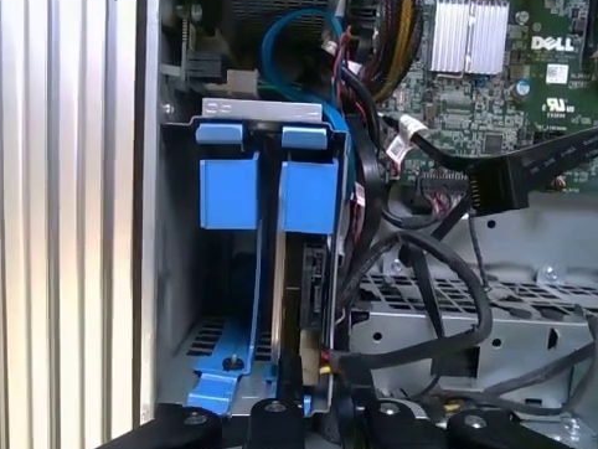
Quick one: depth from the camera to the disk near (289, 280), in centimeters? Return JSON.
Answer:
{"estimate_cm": 19.3}
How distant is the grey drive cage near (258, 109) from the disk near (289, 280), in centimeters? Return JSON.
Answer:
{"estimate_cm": 6.6}
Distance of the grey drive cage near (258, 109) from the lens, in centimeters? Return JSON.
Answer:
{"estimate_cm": 17.8}
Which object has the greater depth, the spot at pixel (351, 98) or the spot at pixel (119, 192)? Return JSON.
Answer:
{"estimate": "spot at pixel (119, 192)"}
